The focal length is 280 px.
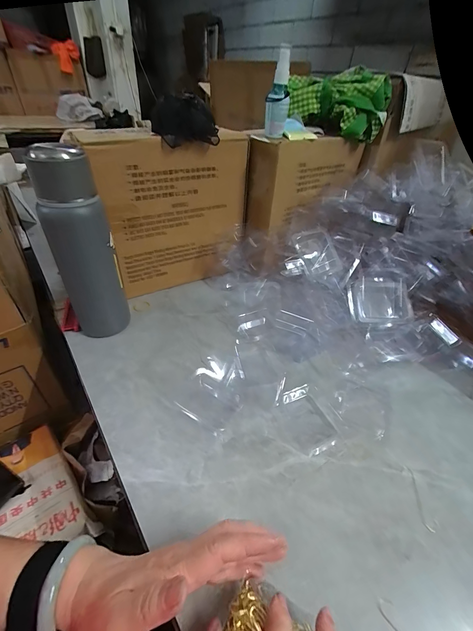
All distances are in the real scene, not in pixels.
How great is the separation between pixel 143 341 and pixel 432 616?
1.490 feet

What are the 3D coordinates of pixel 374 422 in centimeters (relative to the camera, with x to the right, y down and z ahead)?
(18.8, 14.6, 38.3)

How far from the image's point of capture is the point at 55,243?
36.6 centimetres

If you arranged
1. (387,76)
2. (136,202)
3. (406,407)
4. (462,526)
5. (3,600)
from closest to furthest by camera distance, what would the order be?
(3,600) < (462,526) < (406,407) < (136,202) < (387,76)

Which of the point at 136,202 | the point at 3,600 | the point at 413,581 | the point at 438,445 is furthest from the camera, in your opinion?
the point at 136,202

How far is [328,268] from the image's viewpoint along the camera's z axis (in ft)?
1.849

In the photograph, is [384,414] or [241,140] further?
[241,140]

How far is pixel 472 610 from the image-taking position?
248 mm

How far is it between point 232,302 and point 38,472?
0.511 m

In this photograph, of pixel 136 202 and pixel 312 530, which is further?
pixel 136 202

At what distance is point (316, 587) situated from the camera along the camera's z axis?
0.251 meters

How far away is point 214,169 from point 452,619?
0.620 metres

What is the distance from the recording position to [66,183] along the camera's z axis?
0.366 meters

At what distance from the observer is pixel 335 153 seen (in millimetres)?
580

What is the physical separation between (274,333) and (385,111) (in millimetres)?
484

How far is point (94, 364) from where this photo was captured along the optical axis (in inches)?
16.91

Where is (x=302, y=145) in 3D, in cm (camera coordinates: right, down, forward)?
(12.1, -31.0, 51.3)

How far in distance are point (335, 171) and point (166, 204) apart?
37.3 centimetres

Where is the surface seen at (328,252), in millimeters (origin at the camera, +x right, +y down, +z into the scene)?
(186, -127, 568)

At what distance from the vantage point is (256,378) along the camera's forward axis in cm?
42.7

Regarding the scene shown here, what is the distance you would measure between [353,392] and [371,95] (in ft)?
1.797

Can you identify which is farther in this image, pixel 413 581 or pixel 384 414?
pixel 384 414

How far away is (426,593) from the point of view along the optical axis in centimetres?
25.6
